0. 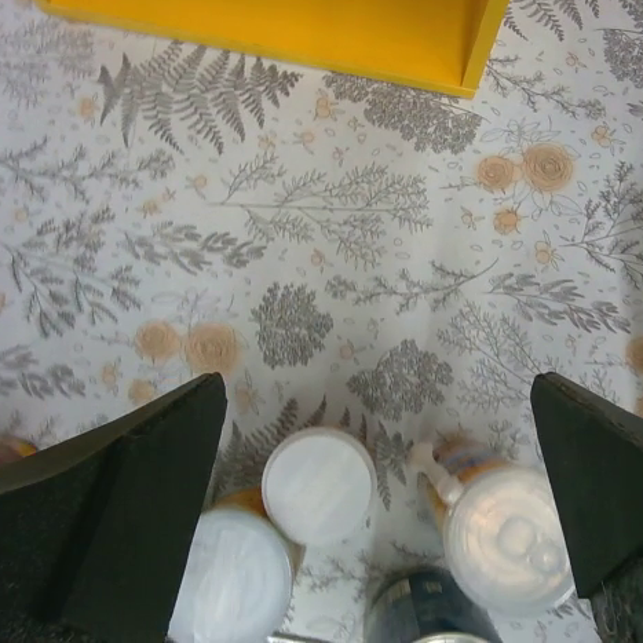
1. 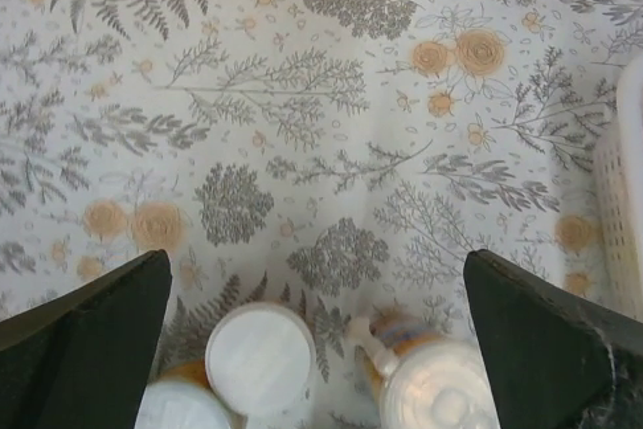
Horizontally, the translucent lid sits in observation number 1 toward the right.
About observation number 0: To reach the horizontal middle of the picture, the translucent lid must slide left.
